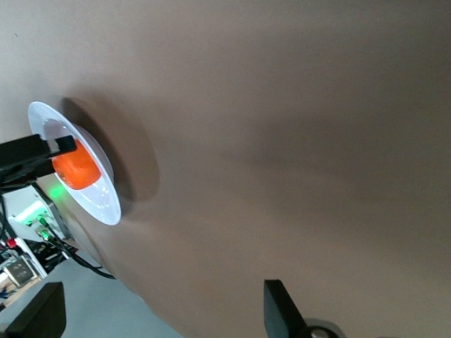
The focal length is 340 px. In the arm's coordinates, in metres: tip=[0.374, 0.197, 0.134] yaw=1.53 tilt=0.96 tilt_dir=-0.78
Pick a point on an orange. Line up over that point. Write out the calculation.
Orange: at (76, 167)
Going straight down, the gripper lands at: (306, 146)
Error right in the image: about -0.277 m
Error up in the image: about -0.171 m
Image right, in the arm's axes = (cos(yaw), sin(yaw)) = (cos(1.53), sin(1.53)) = (0.041, 0.999)
Image up, in the arm's axes = (-sin(yaw), cos(yaw)) = (-0.999, 0.041)
Move = error right * image right + error up * image up = -0.277 * (0.041, 0.999) + (-0.171) * (-0.999, 0.041) = (0.159, -0.284) m
Target = tip + move = (0.374, 0.197) + (0.159, -0.284) = (0.533, -0.087) m
Distance to move = sqrt(0.159^2 + (-0.284)^2) = 0.325 m
Lined up already (within 0.02 m)? 0.325 >= 0.02, so no
